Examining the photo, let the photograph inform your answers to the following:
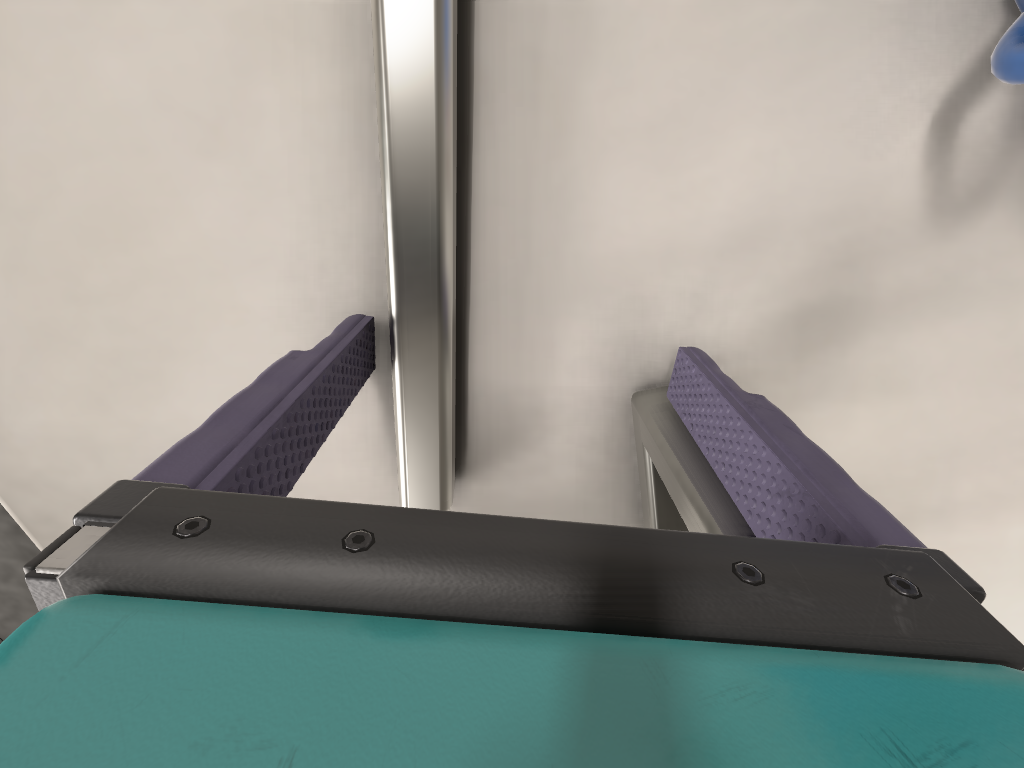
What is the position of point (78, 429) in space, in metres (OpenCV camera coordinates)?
(-0.210, 0.022, 0.232)

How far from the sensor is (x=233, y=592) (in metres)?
0.06

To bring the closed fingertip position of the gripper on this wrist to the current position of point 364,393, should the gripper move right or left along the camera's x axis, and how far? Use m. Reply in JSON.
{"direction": "left", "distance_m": 0.076}

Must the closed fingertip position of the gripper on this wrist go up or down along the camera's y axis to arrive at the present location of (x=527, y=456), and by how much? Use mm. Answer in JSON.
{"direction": "down", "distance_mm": 49}

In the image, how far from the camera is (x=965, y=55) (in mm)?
179

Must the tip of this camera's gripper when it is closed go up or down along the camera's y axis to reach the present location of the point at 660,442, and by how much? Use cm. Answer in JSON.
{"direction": "down", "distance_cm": 3.5}

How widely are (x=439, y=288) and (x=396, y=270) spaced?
0.056ft

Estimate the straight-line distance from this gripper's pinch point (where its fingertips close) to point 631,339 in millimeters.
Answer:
53

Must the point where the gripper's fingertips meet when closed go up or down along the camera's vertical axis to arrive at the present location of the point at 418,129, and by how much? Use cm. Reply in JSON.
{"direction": "up", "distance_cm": 7.3}

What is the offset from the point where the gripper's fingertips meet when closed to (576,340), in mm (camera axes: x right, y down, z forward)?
(24, -8, 14)

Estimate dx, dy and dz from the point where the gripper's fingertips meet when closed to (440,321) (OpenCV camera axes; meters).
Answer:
(-0.034, -0.013, -0.019)

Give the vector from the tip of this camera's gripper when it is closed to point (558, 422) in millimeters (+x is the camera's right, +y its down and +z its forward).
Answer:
(18, 31, 33)

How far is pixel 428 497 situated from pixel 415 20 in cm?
18.3

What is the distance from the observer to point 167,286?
0.671 ft

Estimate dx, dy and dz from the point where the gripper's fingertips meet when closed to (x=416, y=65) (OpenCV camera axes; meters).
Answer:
(-0.036, -0.089, -0.055)

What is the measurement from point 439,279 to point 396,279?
1.6 centimetres

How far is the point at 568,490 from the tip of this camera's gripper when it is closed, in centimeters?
8.9

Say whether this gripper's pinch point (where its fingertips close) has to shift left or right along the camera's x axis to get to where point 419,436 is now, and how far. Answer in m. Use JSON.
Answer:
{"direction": "left", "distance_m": 0.046}

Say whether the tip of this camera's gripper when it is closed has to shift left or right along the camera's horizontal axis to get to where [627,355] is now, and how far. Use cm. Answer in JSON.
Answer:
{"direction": "right", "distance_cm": 4.9}

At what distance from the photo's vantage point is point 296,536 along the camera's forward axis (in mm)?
70
